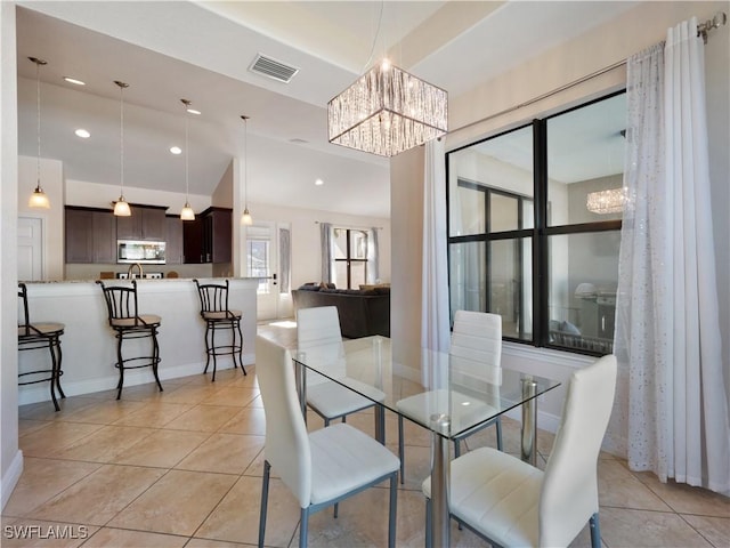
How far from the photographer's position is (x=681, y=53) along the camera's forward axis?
5.94 feet

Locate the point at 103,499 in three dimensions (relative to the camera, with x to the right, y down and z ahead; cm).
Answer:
(-143, 123, 184)

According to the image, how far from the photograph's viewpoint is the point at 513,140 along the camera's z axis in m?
2.94

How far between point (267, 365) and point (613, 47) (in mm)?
2823

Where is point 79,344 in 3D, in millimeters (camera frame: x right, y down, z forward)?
(-2887, 709, 3404)

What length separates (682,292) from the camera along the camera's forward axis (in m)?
1.82

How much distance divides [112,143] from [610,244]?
21.0ft

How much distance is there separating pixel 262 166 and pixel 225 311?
3.40m

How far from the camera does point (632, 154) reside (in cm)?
204

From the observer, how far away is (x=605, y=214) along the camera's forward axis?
2.40 metres

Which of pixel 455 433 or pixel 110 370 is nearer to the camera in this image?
pixel 455 433

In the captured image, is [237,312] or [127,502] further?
[237,312]

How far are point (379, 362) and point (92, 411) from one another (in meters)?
2.66

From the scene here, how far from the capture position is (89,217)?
5.54 metres

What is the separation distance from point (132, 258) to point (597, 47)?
6749 millimetres

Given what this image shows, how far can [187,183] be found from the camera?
6.23m

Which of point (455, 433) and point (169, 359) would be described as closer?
point (455, 433)

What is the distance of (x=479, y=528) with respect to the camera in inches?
42.6

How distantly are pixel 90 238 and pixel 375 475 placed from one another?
6.36 meters

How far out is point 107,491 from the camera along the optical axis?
6.26 ft

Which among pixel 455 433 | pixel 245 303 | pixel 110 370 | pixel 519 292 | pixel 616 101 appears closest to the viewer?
pixel 455 433

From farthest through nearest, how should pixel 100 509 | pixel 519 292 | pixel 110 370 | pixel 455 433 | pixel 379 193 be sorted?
pixel 379 193, pixel 110 370, pixel 519 292, pixel 100 509, pixel 455 433

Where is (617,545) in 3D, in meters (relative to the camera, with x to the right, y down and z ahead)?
(1.13, 1.21, 1.51)
